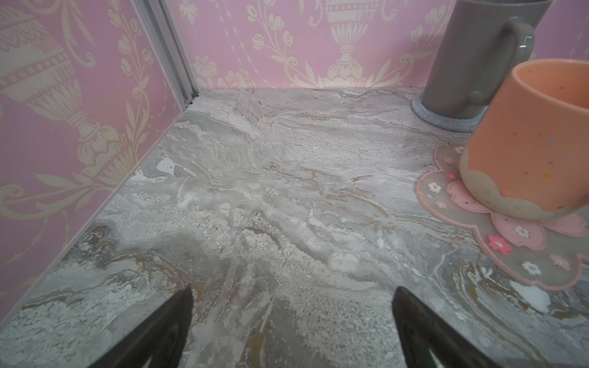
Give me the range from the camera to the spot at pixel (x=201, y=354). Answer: In this image, the depth of the spot at pixel (x=201, y=354) is roughly 0.135 m.
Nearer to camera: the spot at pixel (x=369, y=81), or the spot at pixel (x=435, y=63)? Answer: From the camera's viewpoint, the closer of the spot at pixel (x=369, y=81) and the spot at pixel (x=435, y=63) is the spot at pixel (x=435, y=63).
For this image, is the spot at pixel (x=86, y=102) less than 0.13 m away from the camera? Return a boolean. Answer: False
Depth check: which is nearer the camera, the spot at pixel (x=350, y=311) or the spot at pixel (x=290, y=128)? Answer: When the spot at pixel (x=350, y=311) and the spot at pixel (x=290, y=128) are compared by distance to the camera, the closer is the spot at pixel (x=350, y=311).
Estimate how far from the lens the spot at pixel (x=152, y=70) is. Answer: The depth at the spot at pixel (x=152, y=70) is 0.364 m.
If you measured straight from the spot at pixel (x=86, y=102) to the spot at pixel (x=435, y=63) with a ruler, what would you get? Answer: Straight-line distance, the spot at pixel (x=86, y=102) to the spot at pixel (x=435, y=63): 0.461 m.
